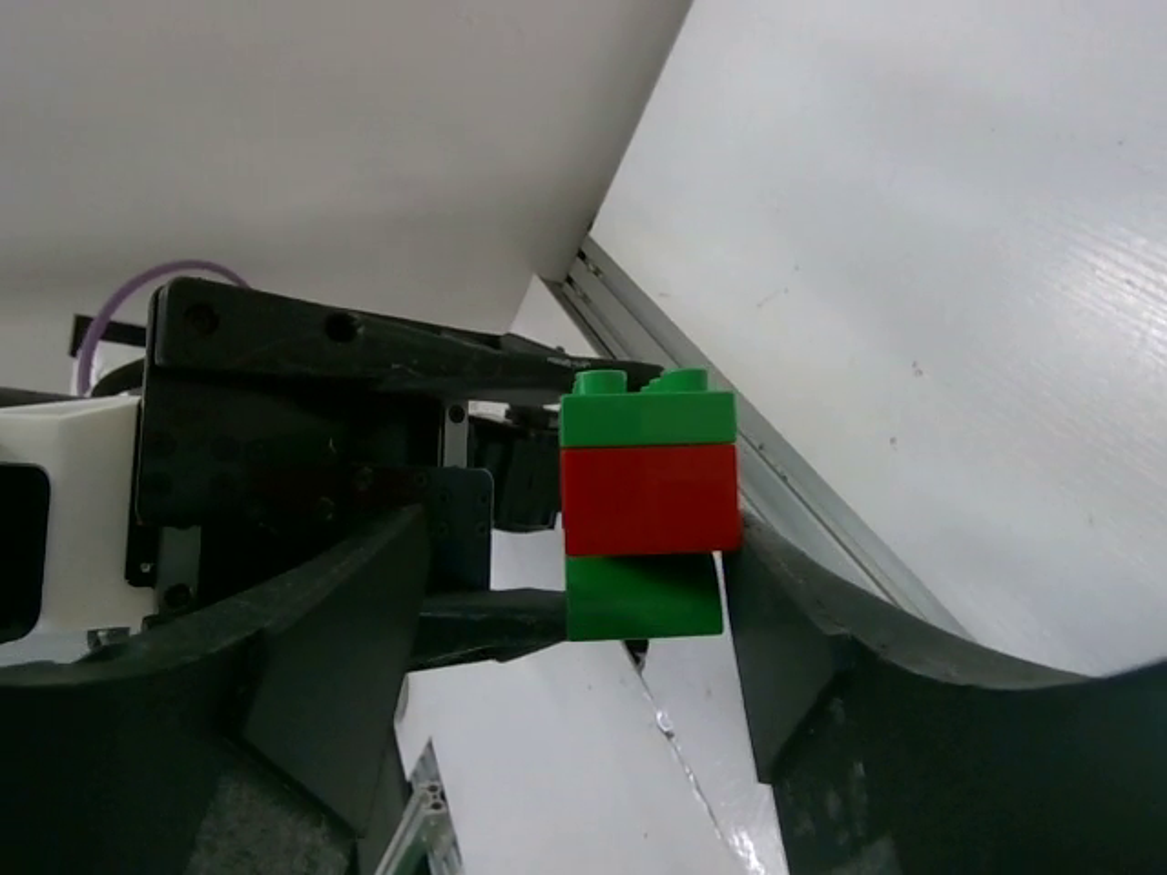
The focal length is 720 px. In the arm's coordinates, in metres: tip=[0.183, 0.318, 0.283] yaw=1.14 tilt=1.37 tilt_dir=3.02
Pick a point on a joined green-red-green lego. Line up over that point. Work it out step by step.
Joined green-red-green lego: at (675, 411)
Going straight down, the gripper lands at: (1136, 600)
Gap right in the picture ~ 0.034 m (measured parallel to the ground, though from here the point appears left of the landing spot)
Gap up in the picture ~ 0.014 m
Picture right, in the arm's axes = (cos(yaw), sin(yaw)) = (cos(1.14), sin(1.14)) = (0.418, 0.909)
Picture up, in the arm's axes = (-sin(yaw), cos(yaw)) = (-0.909, 0.418)
Move = gap right * picture right + gap up * picture up = 0.034 * (0.418, 0.909) + 0.014 * (-0.909, 0.418) = (0.001, 0.037) m
Goal = tip + move = (0.183, 0.318) + (0.001, 0.037) = (0.184, 0.355) m
Length of the move = sqrt(0.001**2 + 0.037**2) = 0.037 m
Lined up before moving (within 0.02 m)? 0.037 >= 0.02, so no
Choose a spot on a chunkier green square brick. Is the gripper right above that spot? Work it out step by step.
Chunkier green square brick: at (629, 597)
Going straight down, the gripper lands at: (1136, 600)
Gap right in the picture ~ 0.019 m (measured parallel to the ground, though from here the point appears left of the landing spot)
Gap up in the picture ~ -0.017 m
Picture right, in the arm's axes = (cos(yaw), sin(yaw)) = (cos(1.14), sin(1.14)) = (0.418, 0.909)
Picture up, in the arm's axes = (-sin(yaw), cos(yaw)) = (-0.909, 0.418)
Move = gap right * picture right + gap up * picture up = 0.019 * (0.418, 0.909) + (-0.017) * (-0.909, 0.418) = (0.023, 0.010) m
Goal = tip + move = (0.183, 0.318) + (0.023, 0.010) = (0.206, 0.328) m
Length of the move = sqrt(0.023**2 + 0.010**2) = 0.025 m
Lined up (within 0.02 m)? 0.025 >= 0.02, so no
